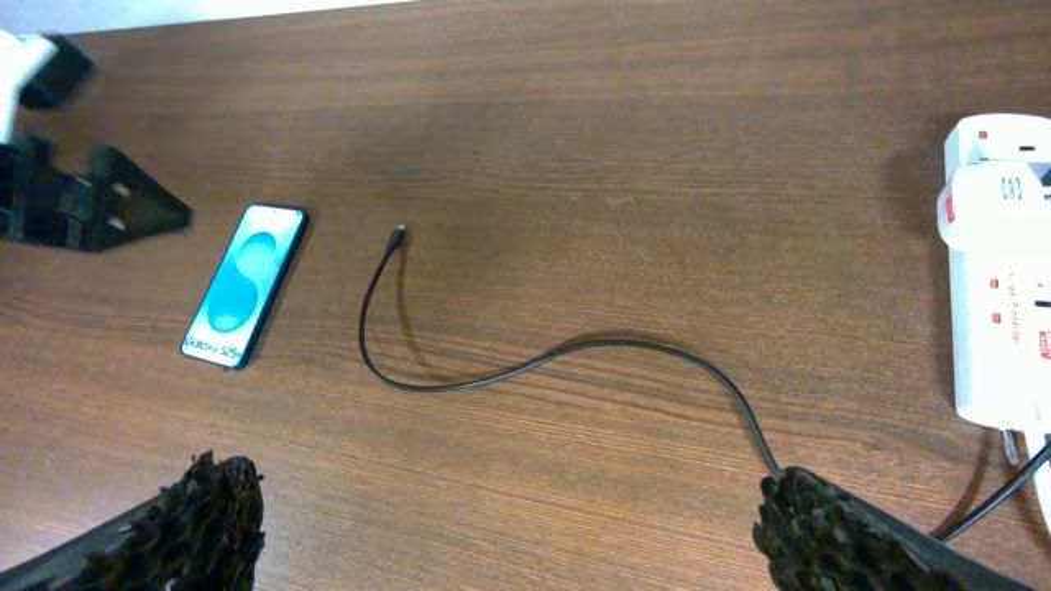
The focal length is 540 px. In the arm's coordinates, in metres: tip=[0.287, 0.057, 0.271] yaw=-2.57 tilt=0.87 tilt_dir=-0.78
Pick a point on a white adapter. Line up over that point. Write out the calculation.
White adapter: pixel (994, 199)
Going straight down, the gripper lands at: (628, 516)
Offset right in the image ≈ 0.225 m
Offset up in the image ≈ 0.168 m
Image right, in the arm's axes = (cos(yaw), sin(yaw)) = (cos(-2.57), sin(-2.57)) = (-0.841, -0.541)
Image up, in the arm's axes = (-sin(yaw), cos(yaw)) = (0.541, -0.841)
Move = offset right × image right + offset up × image up = 0.225 × (-0.841, -0.541) + 0.168 × (0.541, -0.841) = (-0.098, -0.263) m
Target = tip + move = (0.287, 0.057) + (-0.098, -0.263) = (0.189, -0.206) m
Length of the move = √((-0.098)² + (-0.263)²) = 0.281 m
Lined up before moving (within 0.02 m)? 0.281 ≥ 0.02, so no
